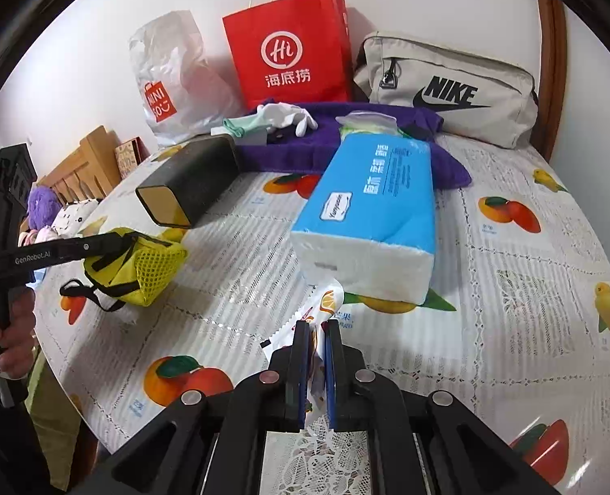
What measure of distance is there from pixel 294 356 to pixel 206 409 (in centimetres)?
3.8

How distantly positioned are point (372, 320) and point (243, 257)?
0.125 meters

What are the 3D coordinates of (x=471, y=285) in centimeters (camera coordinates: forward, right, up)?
(16.0, 12.8, -2.8)

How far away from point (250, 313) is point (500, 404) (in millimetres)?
187

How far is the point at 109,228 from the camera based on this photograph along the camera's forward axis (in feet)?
1.074

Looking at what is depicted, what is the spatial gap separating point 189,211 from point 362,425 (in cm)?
26.3

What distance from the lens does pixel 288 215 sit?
25.3 centimetres

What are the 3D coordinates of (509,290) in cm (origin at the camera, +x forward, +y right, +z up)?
(14.9, 16.3, -3.1)

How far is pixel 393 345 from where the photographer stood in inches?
5.63

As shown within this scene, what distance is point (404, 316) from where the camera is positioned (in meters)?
0.156

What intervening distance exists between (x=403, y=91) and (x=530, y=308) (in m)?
0.389

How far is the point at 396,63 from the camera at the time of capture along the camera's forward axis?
33.4 cm

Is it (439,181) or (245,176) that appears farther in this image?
(245,176)

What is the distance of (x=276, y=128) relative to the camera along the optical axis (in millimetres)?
363

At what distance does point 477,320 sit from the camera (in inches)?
5.51

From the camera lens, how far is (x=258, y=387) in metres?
0.067

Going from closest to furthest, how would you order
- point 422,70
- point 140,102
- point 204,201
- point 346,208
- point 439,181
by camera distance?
point 346,208 → point 439,181 → point 204,201 → point 422,70 → point 140,102

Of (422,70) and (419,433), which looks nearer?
(419,433)

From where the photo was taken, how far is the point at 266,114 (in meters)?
0.353

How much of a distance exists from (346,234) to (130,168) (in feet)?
3.357

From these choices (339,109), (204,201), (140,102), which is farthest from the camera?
(140,102)

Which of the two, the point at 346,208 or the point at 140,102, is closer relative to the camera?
the point at 346,208

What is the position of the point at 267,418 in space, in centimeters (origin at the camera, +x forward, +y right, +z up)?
(6.0, -1.2, -5.0)
